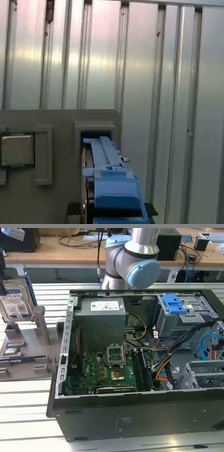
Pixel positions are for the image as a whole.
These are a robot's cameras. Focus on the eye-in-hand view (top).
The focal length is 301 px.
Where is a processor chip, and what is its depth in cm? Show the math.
Location: (18, 150)
Opposite edges: (17, 133), (17, 166)
Span in the image = 166 - 133 = 33 px
True span ≈ 3.4 cm
Depth = focal length * true span / span in the image = 301 * 3.4 / 33 = 31.0 cm
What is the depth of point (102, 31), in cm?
32.1
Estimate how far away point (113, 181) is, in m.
0.125
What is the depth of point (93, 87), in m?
0.321
